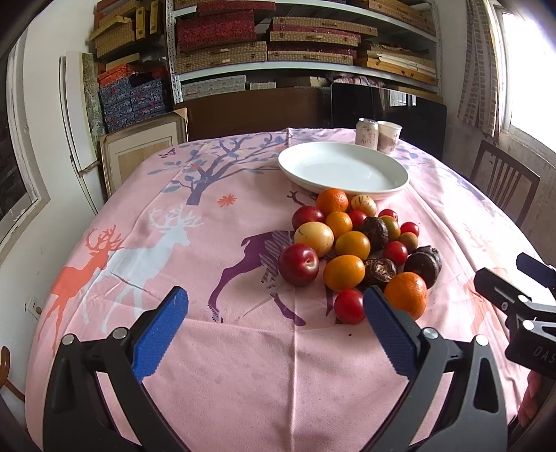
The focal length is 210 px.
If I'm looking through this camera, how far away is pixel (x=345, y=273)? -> 187 millimetres
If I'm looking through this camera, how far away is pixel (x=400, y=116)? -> 1087 millimetres
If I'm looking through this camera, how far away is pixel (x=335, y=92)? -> 1020 millimetres
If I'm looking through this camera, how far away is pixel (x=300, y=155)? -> 447 millimetres
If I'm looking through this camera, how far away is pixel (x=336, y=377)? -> 134 millimetres
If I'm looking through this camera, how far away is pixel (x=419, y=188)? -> 364 millimetres
